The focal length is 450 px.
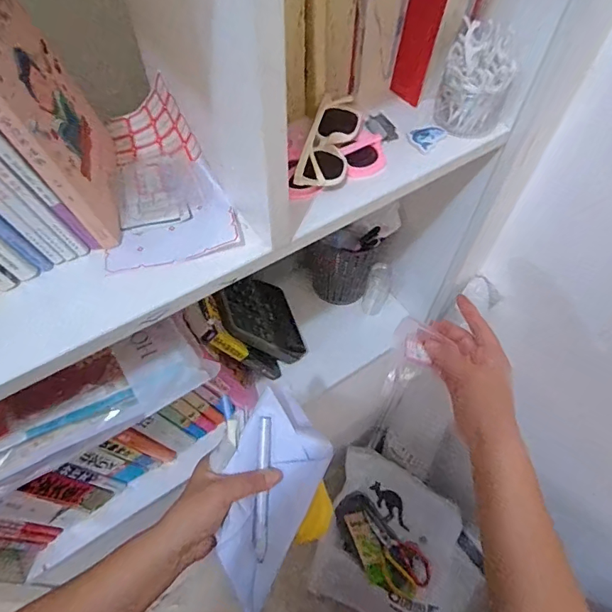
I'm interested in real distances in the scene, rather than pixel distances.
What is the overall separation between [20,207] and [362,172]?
306mm

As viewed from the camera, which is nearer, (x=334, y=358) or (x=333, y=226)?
(x=333, y=226)

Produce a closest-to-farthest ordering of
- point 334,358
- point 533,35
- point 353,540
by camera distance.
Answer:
1. point 533,35
2. point 334,358
3. point 353,540

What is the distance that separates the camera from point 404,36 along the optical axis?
1.649ft

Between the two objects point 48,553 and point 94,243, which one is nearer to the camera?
point 94,243

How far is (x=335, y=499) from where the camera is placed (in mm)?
1116

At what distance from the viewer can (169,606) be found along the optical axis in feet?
3.957

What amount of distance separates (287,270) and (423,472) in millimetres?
668

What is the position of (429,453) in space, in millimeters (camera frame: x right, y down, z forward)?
(317, 379, 1164)

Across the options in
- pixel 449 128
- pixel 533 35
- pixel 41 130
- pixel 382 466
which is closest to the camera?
pixel 41 130

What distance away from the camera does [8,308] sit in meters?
0.362

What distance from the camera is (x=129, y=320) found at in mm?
361

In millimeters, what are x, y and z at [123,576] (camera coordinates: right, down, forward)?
(-154, 228, 380)

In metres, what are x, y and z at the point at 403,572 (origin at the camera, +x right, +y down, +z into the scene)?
(0.222, 0.605, 1.026)

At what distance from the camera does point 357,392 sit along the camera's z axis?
1.187m

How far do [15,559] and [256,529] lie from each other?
0.377 metres

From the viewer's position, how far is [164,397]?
0.478m

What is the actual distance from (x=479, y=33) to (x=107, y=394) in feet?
1.682

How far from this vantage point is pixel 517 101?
0.481 m

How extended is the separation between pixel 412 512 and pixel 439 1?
1.072m

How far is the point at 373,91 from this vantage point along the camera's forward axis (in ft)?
1.760

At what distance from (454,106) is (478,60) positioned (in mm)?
50

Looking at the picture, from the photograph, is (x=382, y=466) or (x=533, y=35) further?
(x=382, y=466)
